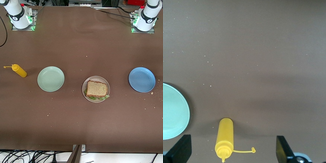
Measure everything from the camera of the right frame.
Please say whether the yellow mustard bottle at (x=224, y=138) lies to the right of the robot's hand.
no

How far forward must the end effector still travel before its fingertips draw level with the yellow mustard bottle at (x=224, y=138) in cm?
20.6

